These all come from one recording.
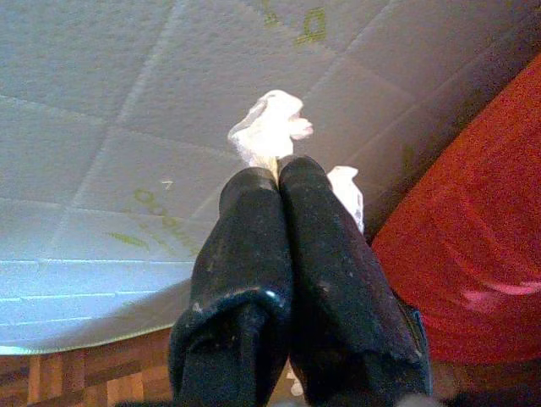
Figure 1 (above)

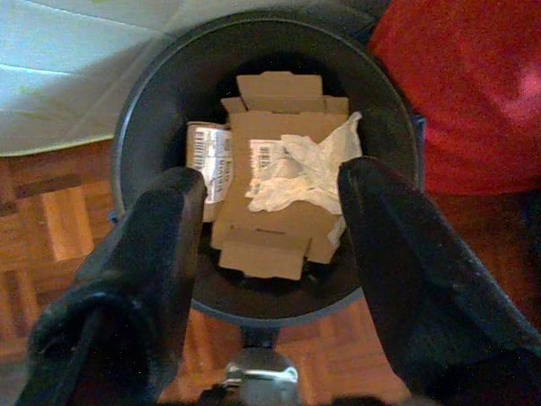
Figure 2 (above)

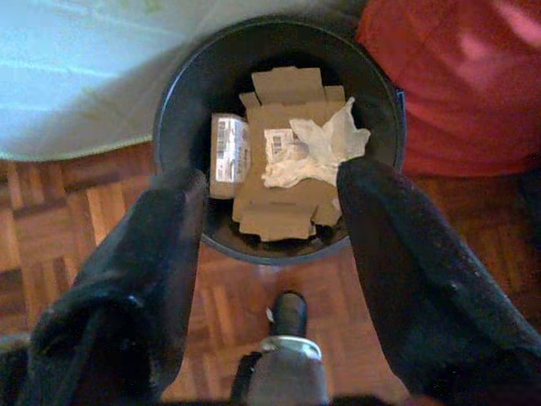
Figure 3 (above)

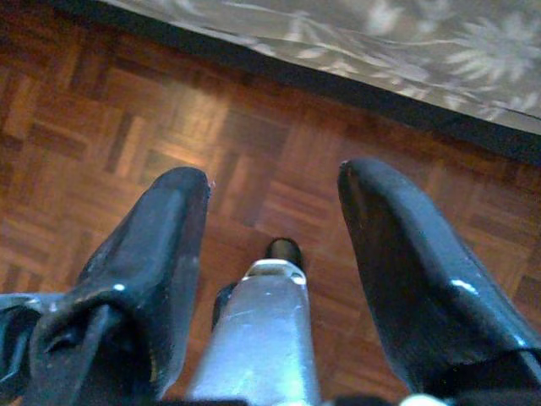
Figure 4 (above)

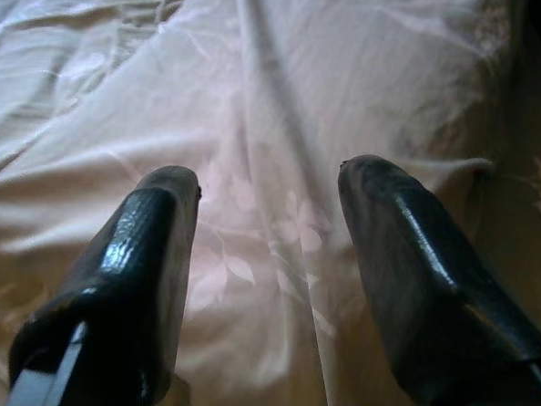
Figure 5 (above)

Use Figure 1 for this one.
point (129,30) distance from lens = 14.5 centimetres
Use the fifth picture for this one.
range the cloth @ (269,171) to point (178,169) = 14.4 centimetres
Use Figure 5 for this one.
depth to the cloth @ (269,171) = 23.8 centimetres
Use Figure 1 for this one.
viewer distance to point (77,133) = 18.5 centimetres
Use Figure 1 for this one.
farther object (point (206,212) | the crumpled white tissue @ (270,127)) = Point (206,212)
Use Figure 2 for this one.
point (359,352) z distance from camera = 59.7 centimetres
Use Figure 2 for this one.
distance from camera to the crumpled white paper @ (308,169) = 42.1 centimetres
